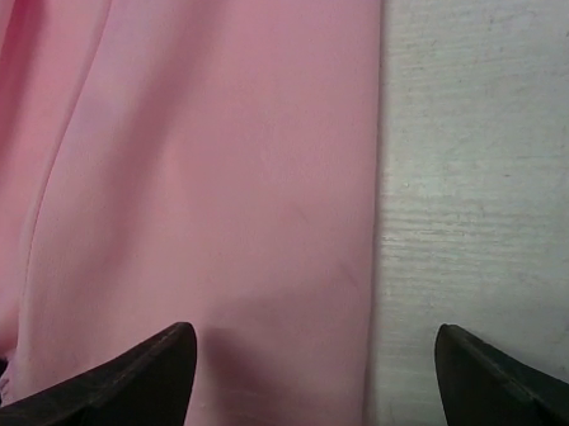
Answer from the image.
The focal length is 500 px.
State the distance between the gripper fingertips and the pink cloth seen at (x=150, y=154). (in cm) Reply in plain English.
Roughly 9.2cm.
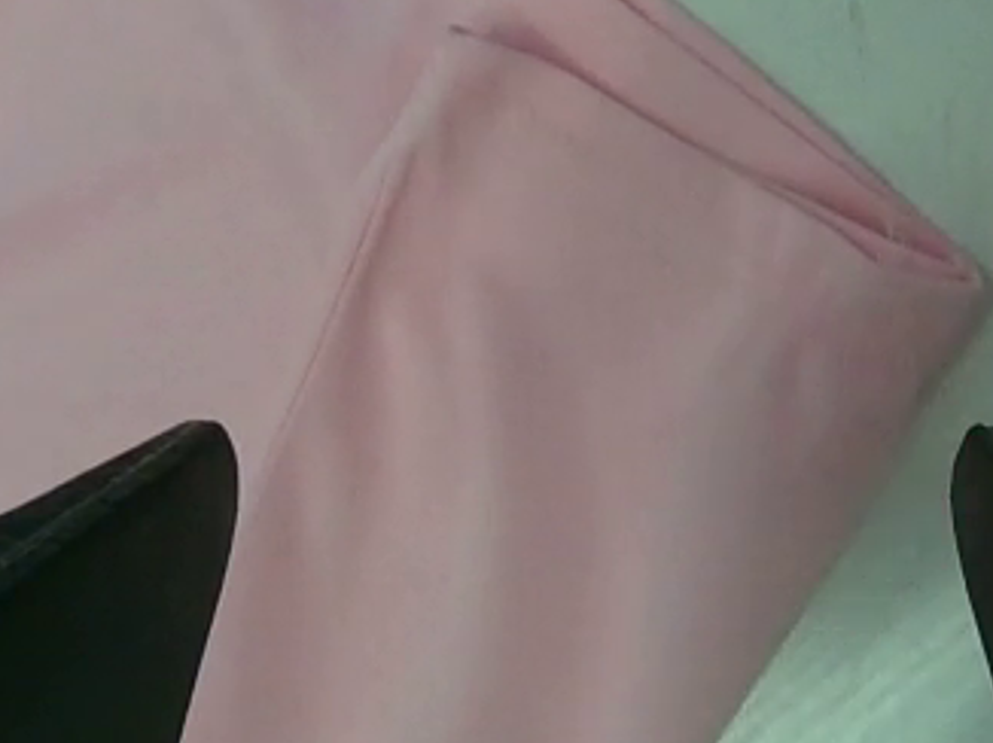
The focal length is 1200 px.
State the distance between the gripper fingertips and the pink cloth seen at (x=272, y=129). (in cm) Reply in plain English.
Roughly 18.9cm.
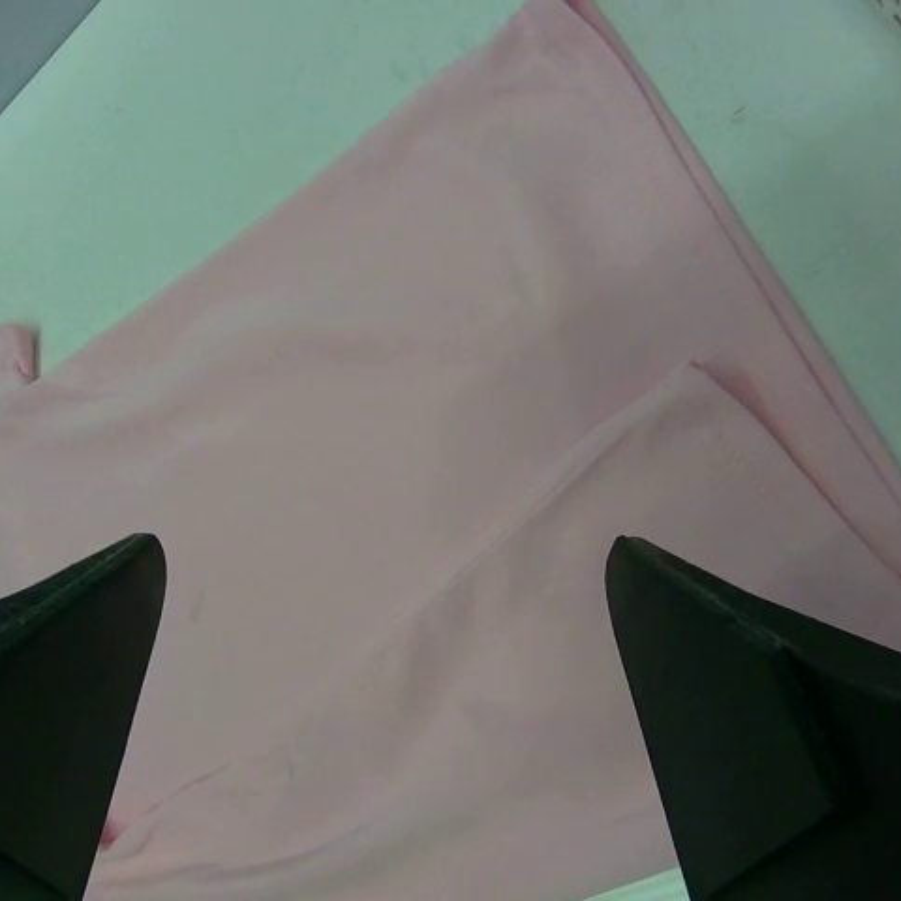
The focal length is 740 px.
State the distance between the gripper fingertips and the pink cloth seen at (x=385, y=427). (in cm) Reply in plain English.
Roughly 17.4cm.
